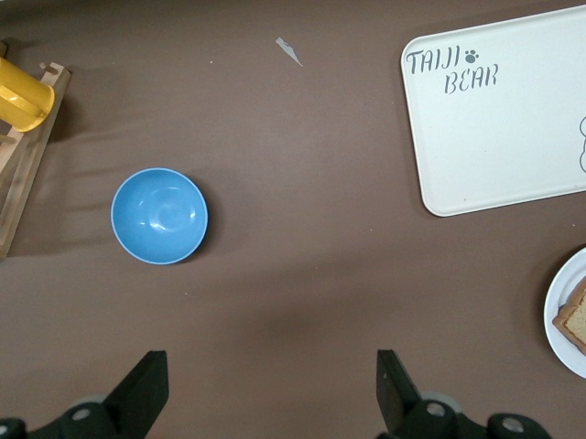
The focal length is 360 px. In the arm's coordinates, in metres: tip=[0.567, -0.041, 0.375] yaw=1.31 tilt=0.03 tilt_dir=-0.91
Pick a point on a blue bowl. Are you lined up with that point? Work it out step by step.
Blue bowl: pixel (159, 210)
Going straight down, the gripper lands at: (293, 237)
Offset right in the picture ≈ -0.197 m
Offset up in the picture ≈ 0.044 m
Picture right, in the arm's axes = (cos(yaw), sin(yaw)) = (cos(1.31), sin(1.31)) = (0.258, 0.966)
Picture up, in the arm's axes = (-sin(yaw), cos(yaw)) = (-0.966, 0.258)
Move = offset right × picture right + offset up × picture up = -0.197 × (0.258, 0.966) + 0.044 × (-0.966, 0.258) = (-0.093, -0.179) m
Goal = tip + move = (0.567, -0.041) + (-0.093, -0.179) = (0.474, -0.220) m
Distance to move = √((-0.093)² + (-0.179)²) = 0.202 m
Lined up (within 0.02 m)? 0.202 ≥ 0.02, so no
